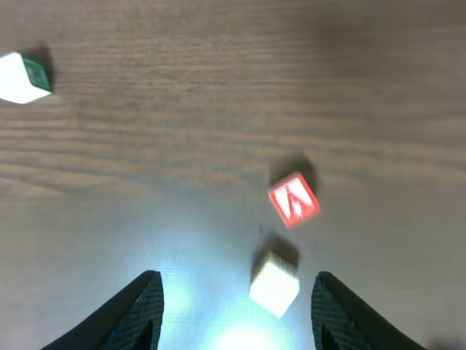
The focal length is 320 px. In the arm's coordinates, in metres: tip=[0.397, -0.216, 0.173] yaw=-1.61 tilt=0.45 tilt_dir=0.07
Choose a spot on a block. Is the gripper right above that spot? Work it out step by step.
Block: pixel (16, 74)
Where the gripper would land: (244, 212)
Error right in the picture ≈ -0.188 m
Error up in the picture ≈ 0.115 m
Picture right, in the arm's axes = (cos(yaw), sin(yaw)) = (cos(-1.61), sin(-1.61)) = (-0.039, -0.999)
Picture up, in the arm's axes = (-sin(yaw), cos(yaw)) = (0.999, -0.039)
Move = error right × picture right + error up × picture up = -0.188 × (-0.039, -0.999) + 0.115 × (0.999, -0.039) = (0.122, 0.183) m
Goal = tip + move = (0.397, -0.216) + (0.122, 0.183) = (0.519, -0.033) m
Length of the move = √(0.122² + 0.183²) = 0.220 m
Lined up (within 0.02 m)? 0.220 ≥ 0.02, so no
